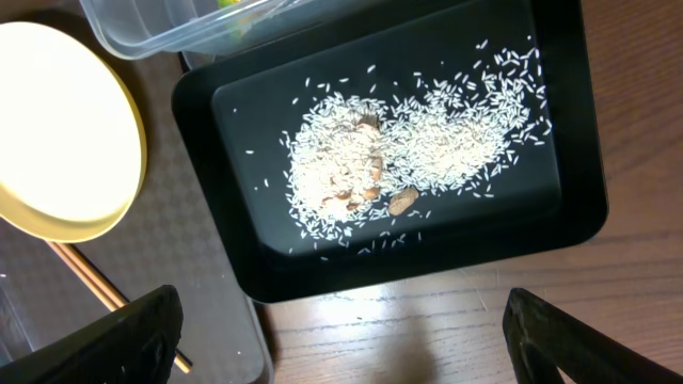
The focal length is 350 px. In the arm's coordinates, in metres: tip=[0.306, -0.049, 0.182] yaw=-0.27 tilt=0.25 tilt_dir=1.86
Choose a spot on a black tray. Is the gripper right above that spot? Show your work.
Black tray: pixel (576, 228)
Going straight down, the gripper lands at: (370, 183)
Offset right in the picture ≈ 0.146 m
Offset up in the picture ≈ -0.023 m
Picture right, in the arm's axes = (cos(yaw), sin(yaw)) = (cos(-0.27), sin(-0.27)) = (0.964, -0.267)
Picture up, in the arm's axes = (-sin(yaw), cos(yaw)) = (0.267, 0.964)
Move = offset right × picture right + offset up × picture up = 0.146 × (0.964, -0.267) + (-0.023) × (0.267, 0.964) = (0.135, -0.061) m
New position = tip + move = (0.306, -0.049) + (0.135, -0.061) = (0.441, -0.110) m
Length of the move = √(0.135² + (-0.061)²) = 0.148 m
Lined up (within 0.02 m)? 0.148 ≥ 0.02, so no
